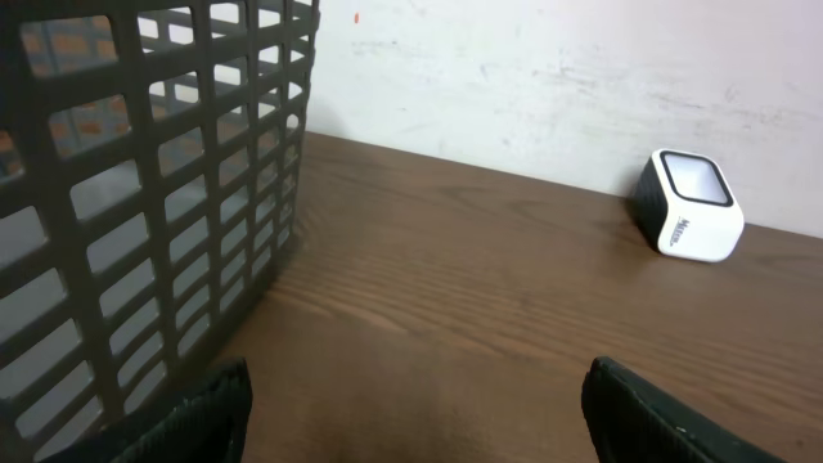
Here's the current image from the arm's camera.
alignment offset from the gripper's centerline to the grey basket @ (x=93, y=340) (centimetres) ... left 12 / down 3
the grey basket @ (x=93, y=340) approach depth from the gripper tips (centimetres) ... 5
